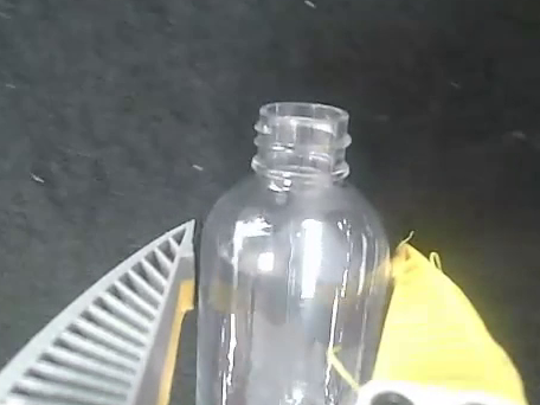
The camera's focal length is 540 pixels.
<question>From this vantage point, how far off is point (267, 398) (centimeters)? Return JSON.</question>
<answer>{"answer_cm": 12}</answer>
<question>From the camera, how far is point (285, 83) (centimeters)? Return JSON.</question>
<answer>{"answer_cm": 12}</answer>
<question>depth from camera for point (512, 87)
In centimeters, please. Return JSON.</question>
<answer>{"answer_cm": 12}</answer>
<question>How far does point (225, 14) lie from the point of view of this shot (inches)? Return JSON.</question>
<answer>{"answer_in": 5}</answer>
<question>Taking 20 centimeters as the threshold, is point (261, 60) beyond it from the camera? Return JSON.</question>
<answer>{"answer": false}</answer>
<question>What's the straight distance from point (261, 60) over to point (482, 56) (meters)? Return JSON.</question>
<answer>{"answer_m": 0.05}</answer>
